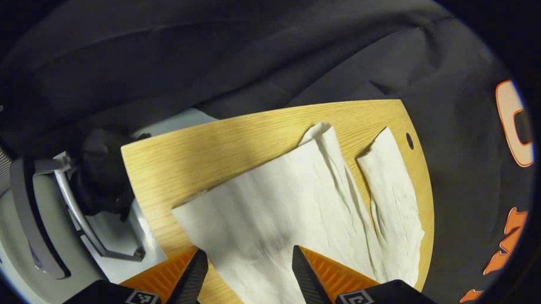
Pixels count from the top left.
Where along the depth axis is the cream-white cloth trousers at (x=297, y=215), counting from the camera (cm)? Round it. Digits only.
19
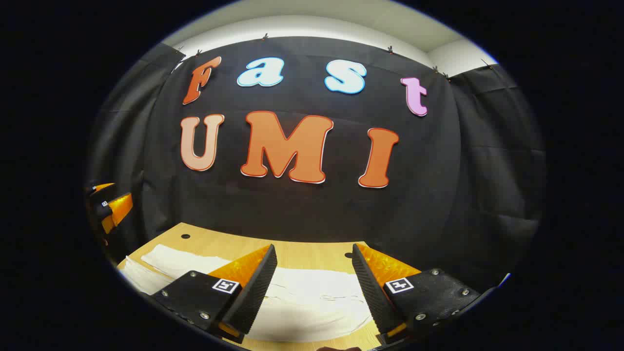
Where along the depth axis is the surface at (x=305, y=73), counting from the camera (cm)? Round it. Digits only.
56
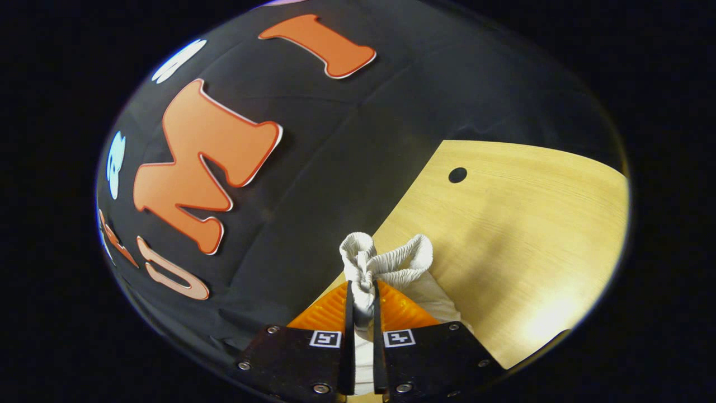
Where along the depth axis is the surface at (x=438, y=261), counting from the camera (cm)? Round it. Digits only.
32
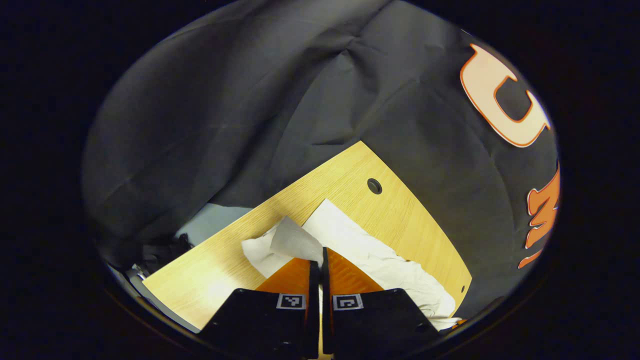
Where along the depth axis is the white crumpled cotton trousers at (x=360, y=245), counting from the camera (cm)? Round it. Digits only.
33
